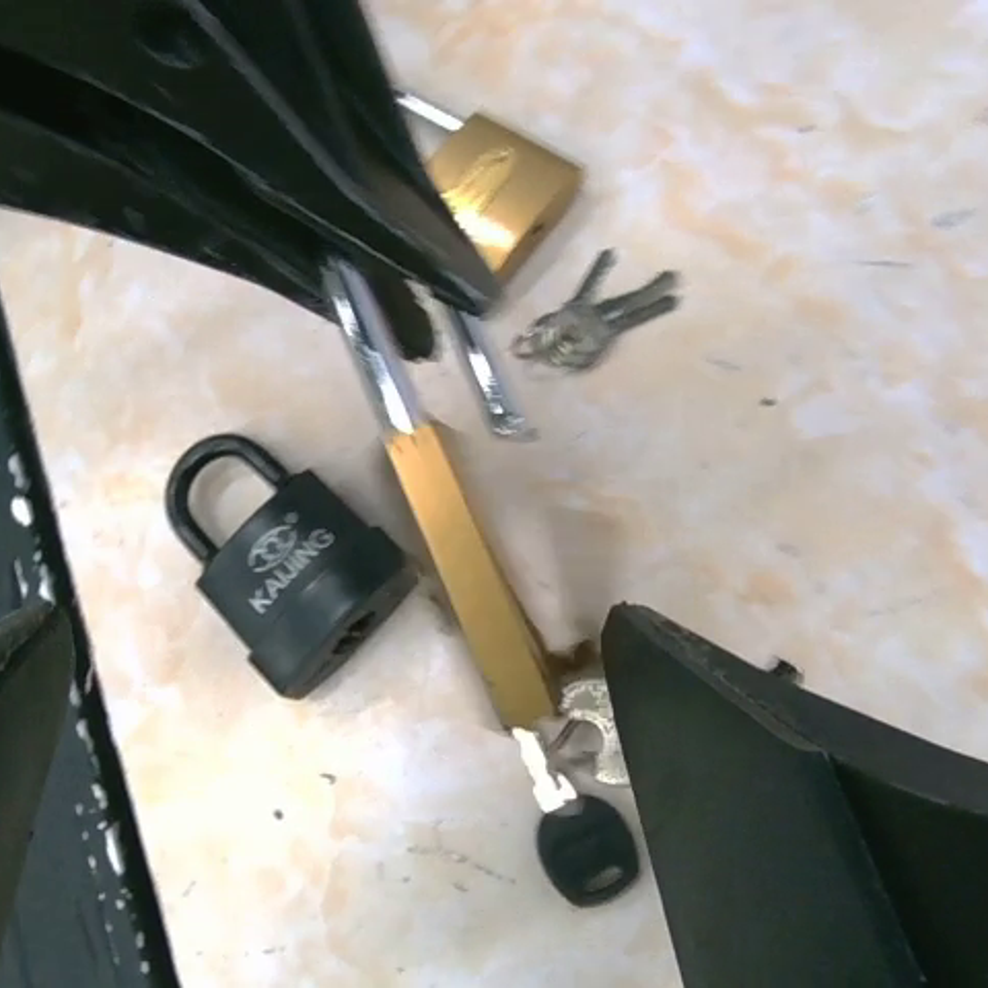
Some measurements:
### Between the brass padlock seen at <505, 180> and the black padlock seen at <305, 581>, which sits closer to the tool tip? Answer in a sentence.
Of the black padlock seen at <305, 581> and the brass padlock seen at <505, 180>, the fingertips are closer to the black padlock.

